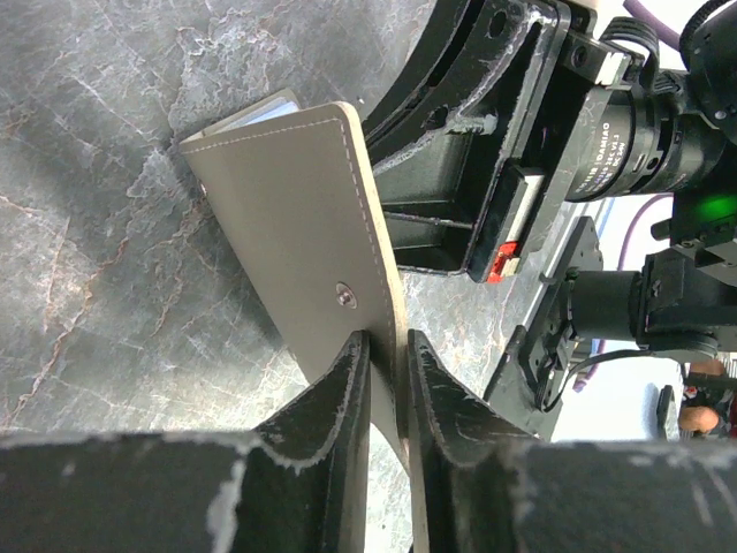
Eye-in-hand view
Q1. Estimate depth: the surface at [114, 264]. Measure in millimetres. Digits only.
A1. 171

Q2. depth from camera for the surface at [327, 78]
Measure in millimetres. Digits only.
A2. 243

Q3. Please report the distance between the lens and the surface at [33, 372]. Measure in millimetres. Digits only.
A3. 155

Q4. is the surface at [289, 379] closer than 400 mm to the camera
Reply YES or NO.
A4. YES

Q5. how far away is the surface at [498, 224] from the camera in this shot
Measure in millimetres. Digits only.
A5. 180

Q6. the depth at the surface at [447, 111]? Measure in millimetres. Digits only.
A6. 161

